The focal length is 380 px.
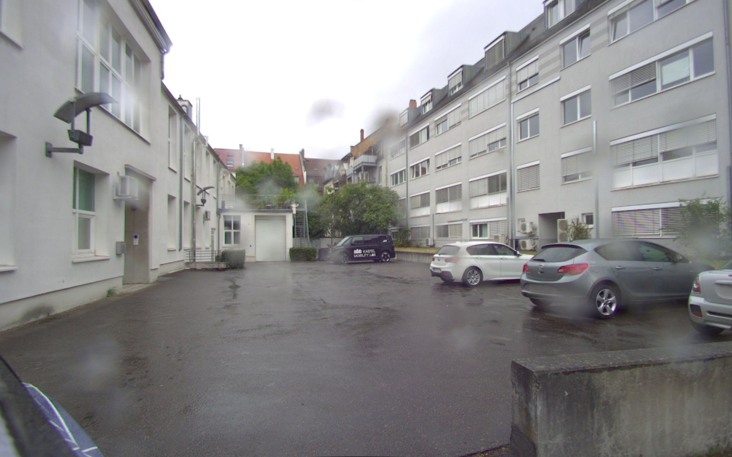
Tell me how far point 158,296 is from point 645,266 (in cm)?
1114

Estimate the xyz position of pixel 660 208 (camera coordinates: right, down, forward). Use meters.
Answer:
(12.52, -0.78, 15.87)

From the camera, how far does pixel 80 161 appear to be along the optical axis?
8398 millimetres

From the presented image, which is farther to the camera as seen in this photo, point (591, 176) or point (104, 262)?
point (591, 176)

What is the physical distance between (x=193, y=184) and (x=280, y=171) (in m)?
41.9

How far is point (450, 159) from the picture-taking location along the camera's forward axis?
31.6m

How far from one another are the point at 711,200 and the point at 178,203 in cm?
2133

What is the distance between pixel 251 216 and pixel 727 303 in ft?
92.7

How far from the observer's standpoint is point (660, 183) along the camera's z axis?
15794mm

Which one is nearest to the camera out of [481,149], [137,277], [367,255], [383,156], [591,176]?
[137,277]

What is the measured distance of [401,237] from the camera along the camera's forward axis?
35844 mm

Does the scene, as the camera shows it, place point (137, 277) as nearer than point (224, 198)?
Yes

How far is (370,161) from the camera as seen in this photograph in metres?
46.9

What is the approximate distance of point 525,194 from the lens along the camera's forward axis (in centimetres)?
2320

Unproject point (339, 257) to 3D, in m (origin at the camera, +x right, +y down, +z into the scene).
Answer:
(-1.37, 1.94, 25.03)

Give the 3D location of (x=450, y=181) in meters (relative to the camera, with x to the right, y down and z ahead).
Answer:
(7.42, -3.67, 31.45)

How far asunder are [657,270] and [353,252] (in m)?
18.9

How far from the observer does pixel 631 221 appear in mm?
17101

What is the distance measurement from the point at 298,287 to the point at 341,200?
25477 millimetres

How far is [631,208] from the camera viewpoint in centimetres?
1696

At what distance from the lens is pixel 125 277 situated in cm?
1256

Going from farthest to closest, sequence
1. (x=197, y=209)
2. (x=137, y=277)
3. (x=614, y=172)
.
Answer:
(x=197, y=209), (x=614, y=172), (x=137, y=277)

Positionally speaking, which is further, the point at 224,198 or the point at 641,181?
the point at 224,198
